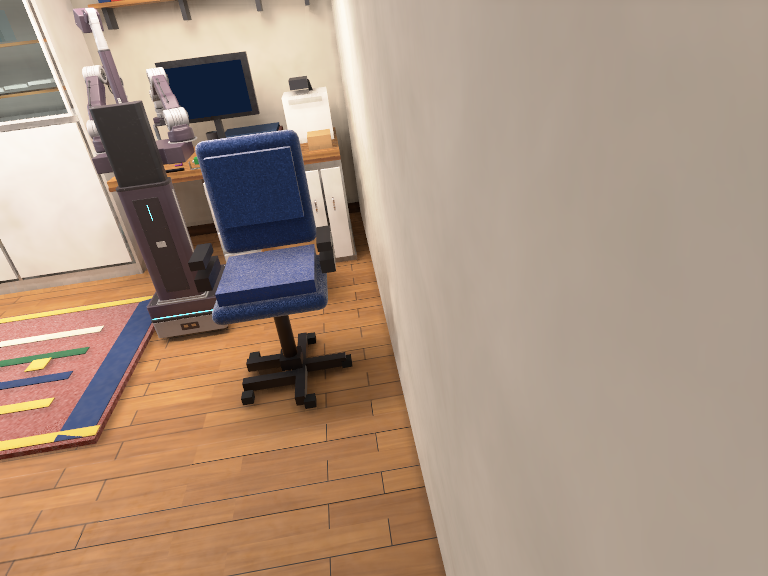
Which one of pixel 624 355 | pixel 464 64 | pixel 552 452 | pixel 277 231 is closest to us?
pixel 624 355

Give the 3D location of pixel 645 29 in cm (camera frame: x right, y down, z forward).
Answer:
(10.7, -10.6, 20.0)

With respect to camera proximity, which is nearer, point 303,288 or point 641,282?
point 641,282

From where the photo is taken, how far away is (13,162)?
316.7 cm

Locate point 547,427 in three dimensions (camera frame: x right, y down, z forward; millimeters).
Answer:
(131, 111, 390)

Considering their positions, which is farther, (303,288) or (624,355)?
(303,288)

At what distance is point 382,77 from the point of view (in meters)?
1.129

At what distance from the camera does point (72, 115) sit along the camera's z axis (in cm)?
307.8

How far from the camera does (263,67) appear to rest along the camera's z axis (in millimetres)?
3680

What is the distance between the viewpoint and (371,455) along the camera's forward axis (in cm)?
192.8

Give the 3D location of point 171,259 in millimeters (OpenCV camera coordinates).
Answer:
(-1123, -151, 2581)

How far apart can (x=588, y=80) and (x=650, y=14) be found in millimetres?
54

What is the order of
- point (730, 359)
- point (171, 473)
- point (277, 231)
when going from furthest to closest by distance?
point (277, 231), point (171, 473), point (730, 359)

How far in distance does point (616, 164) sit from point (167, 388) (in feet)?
8.416

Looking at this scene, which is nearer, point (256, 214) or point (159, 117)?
point (256, 214)

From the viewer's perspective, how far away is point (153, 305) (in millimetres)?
2697

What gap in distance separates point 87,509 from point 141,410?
0.530m

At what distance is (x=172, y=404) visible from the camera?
7.633 ft

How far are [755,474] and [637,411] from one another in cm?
7.4

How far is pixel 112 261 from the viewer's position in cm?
356.8

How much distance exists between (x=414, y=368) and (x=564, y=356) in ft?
3.787

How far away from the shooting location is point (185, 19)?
3312 millimetres

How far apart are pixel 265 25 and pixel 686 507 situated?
13.165 ft
